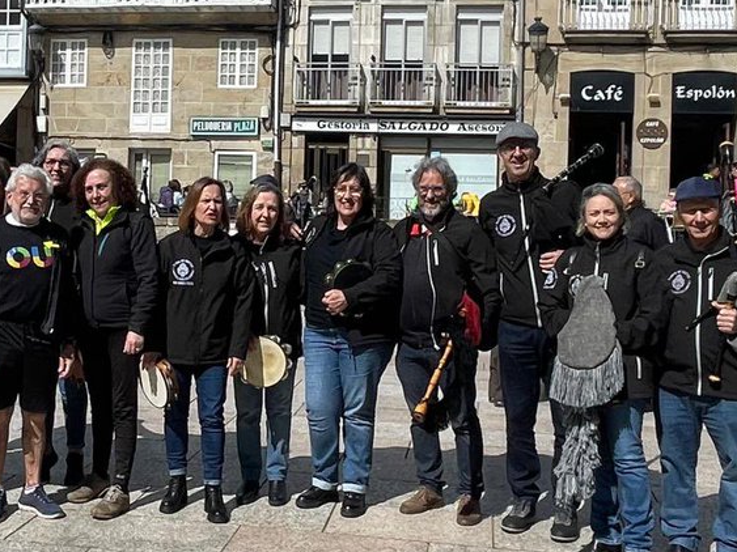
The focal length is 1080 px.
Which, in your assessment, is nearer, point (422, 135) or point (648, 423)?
point (648, 423)

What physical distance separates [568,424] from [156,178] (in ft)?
73.8

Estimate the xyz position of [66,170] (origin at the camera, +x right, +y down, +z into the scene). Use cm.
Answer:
(-193, -67, 671)

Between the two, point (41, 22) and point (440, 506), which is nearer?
point (440, 506)

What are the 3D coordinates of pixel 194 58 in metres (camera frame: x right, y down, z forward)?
(-4.32, -5.44, 26.36)

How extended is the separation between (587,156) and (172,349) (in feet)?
13.8

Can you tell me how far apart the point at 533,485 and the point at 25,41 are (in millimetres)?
23833

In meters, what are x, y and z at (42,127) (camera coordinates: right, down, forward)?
(-8.29, -3.79, 26.55)

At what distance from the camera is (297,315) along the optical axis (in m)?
6.15

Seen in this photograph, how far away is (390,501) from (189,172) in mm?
21143

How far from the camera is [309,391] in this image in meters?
6.06

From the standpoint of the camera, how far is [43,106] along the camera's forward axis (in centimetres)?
2648

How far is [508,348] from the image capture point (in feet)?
19.2

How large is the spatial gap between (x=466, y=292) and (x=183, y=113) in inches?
849

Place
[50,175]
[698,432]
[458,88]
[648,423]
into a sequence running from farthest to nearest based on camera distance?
1. [458,88]
2. [648,423]
3. [50,175]
4. [698,432]

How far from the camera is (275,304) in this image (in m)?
5.98

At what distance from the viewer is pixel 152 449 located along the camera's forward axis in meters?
7.33

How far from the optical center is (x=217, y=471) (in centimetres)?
570

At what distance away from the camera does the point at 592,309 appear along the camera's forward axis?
5.28 m

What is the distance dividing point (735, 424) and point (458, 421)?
1.41 meters

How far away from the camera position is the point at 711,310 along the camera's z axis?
506 centimetres

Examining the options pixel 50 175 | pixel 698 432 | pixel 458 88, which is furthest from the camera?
pixel 458 88

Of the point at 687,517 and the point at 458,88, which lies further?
the point at 458,88
